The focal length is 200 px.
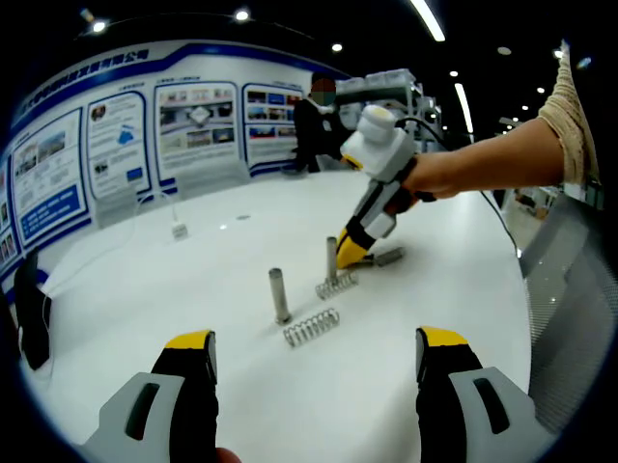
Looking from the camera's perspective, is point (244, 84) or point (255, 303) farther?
point (244, 84)

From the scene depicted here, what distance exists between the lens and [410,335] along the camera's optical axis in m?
0.158

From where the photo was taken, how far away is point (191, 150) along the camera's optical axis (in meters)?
1.671

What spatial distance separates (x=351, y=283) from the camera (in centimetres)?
24.0

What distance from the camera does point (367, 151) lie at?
0.659ft

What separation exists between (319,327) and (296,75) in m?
3.063

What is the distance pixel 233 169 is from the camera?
3.514 feet

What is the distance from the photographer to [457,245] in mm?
307

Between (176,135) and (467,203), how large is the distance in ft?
7.504

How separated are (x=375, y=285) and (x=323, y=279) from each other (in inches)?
2.56

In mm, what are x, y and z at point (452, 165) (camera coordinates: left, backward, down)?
(-154, -177, -78)

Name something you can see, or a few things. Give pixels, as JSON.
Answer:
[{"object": "beige knit sleeve", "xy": [570, 117]}]

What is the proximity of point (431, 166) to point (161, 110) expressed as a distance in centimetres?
224.0

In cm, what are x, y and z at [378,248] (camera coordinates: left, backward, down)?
(-10.6, -31.8, 1.9)

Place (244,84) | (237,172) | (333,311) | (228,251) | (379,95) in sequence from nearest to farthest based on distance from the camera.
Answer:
(333,311) < (228,251) < (237,172) < (244,84) < (379,95)

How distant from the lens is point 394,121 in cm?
18.2

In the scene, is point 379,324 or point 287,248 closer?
point 379,324

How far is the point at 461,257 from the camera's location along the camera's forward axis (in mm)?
270
